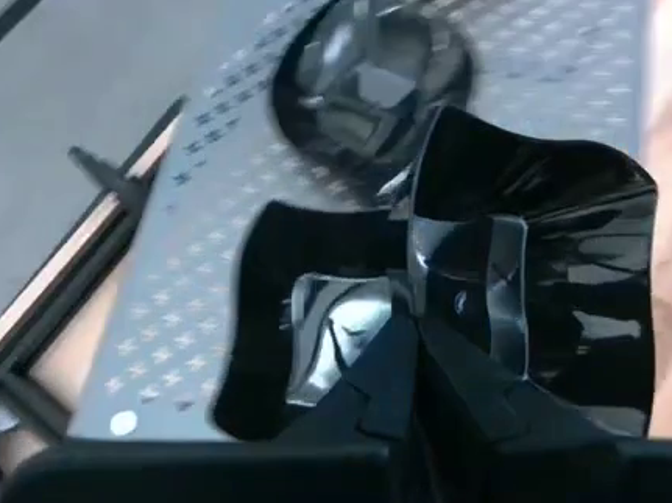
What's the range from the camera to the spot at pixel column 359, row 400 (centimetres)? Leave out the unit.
6.7
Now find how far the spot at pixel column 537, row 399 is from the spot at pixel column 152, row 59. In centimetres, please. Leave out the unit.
157.1
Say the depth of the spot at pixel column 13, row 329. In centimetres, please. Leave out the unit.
35.5
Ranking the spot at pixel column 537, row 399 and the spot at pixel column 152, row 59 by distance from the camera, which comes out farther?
spot at pixel column 152, row 59
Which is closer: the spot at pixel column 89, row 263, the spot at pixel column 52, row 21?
spot at pixel column 89, row 263
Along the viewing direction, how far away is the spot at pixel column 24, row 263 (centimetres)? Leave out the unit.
128.8
